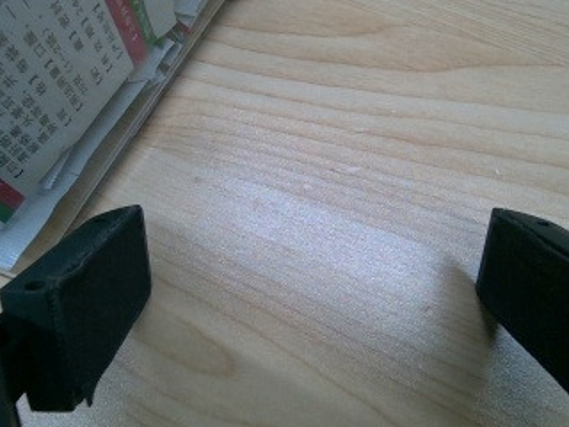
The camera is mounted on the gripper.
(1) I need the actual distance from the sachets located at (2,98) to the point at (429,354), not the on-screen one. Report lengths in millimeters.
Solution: About 105 millimeters
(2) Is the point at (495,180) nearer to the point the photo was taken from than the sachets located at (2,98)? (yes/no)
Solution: No
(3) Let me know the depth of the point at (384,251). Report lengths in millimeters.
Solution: About 104 millimeters
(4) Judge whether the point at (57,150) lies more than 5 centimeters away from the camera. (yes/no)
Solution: Yes
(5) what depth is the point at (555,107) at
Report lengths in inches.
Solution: About 5.0 inches
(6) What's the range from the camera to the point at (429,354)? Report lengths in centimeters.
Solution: About 9.2 centimeters
